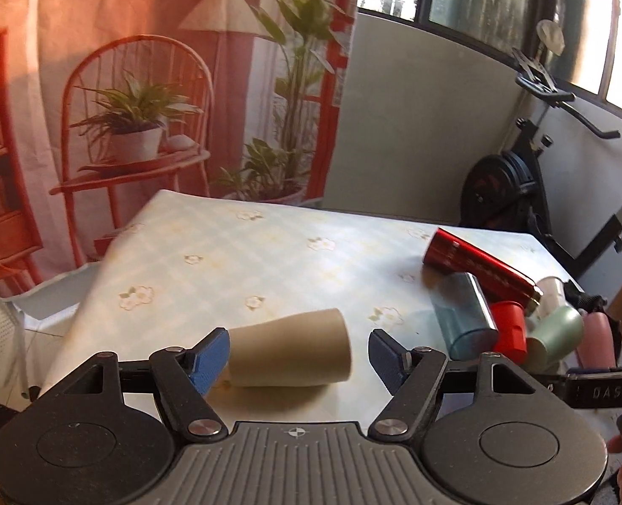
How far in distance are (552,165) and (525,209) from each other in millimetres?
377

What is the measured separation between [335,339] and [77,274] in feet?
2.782

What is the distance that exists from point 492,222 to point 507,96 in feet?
2.342

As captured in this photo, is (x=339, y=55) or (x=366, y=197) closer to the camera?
(x=339, y=55)

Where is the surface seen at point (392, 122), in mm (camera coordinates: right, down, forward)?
(385, -610, 1371)

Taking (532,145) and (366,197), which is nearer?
(532,145)

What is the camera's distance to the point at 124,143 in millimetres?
664

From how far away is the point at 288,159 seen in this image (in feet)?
3.455

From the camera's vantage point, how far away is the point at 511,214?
3.760ft

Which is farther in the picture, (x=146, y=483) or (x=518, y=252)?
(x=518, y=252)

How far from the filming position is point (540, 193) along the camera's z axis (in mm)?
1004

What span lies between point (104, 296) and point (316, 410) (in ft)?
0.922

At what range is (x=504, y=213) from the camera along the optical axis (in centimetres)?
119.0

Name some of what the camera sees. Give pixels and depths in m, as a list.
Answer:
- table (261, 244): 0.465 m
- beige cup (290, 354): 0.252 m

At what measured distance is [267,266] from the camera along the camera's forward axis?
426 mm

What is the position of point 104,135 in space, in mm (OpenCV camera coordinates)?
(-499, -289, 614)

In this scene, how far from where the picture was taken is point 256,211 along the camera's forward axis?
539 millimetres

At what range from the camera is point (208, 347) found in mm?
113
